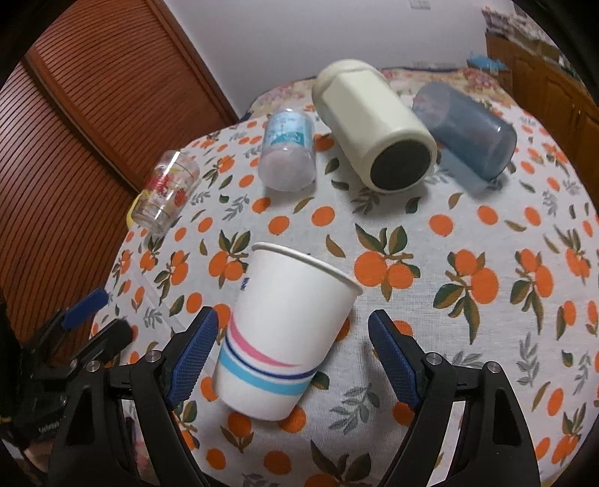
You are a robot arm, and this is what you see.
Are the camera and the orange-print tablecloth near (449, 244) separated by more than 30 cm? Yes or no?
No
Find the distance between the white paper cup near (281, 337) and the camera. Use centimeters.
Maybe 9.9 cm.
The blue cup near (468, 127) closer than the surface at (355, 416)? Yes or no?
No
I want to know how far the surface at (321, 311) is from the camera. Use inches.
It's about 4.1 in away.
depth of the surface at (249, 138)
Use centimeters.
Around 32.4 cm.
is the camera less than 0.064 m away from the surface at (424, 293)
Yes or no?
No
